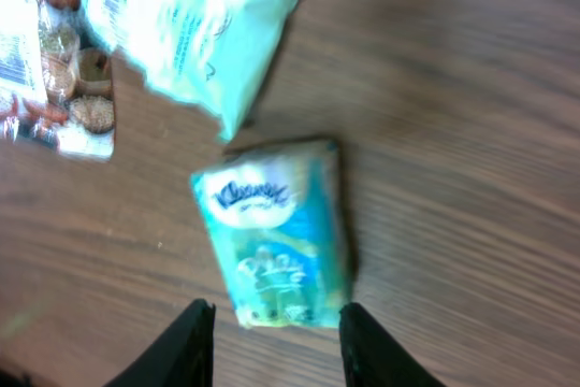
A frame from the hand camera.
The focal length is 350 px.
Q1. In 3D, how far are the fingertips from the mint-green packet at (200,43)? Round it.
A1. ~9 cm

Q2. The teal packet at (264,194): offset from the fingertips, in the hand frame? Round it.
A2. left by 1 cm, up by 2 cm, forward by 4 cm

